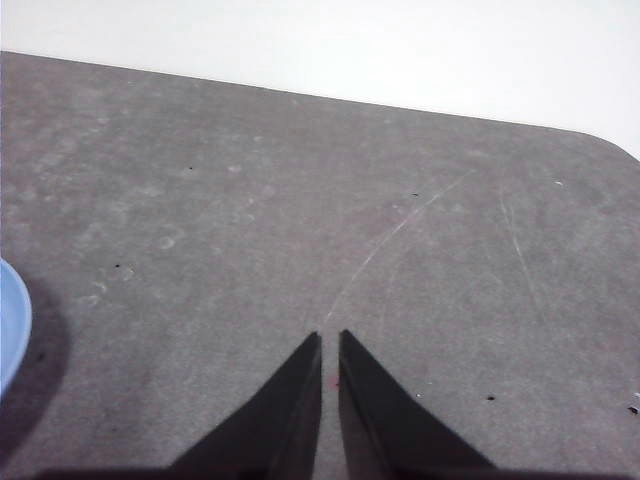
1. Left or right of the gripper: the plate at column 13, row 325?
left
2. Tool tip moves 6.5cm along its heading. Still short of the plate at column 13, row 325 afterwards?
yes
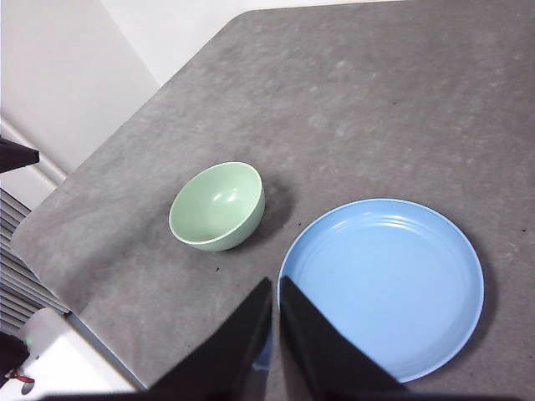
3. Left or right of the gripper: the plate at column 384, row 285?
right
4. Tool tip moves 53cm along its heading. Still short of the bowl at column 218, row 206 afterwards?
no
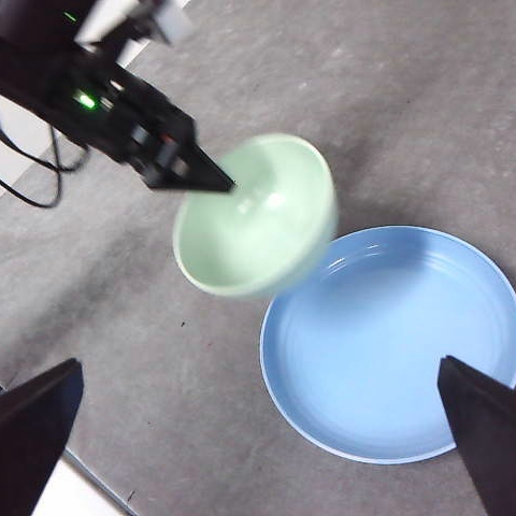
5. Tool tip moves 47cm along its heading. Still short of the bowl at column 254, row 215 afterwards?
no
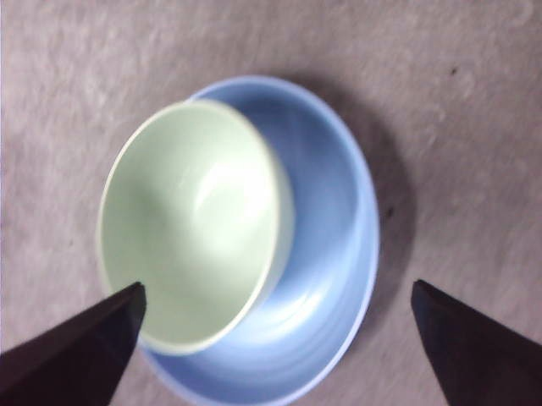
6. Tool tip moves 30cm along its heading. Still short of the bowl at column 190, row 224 afterwards?
no
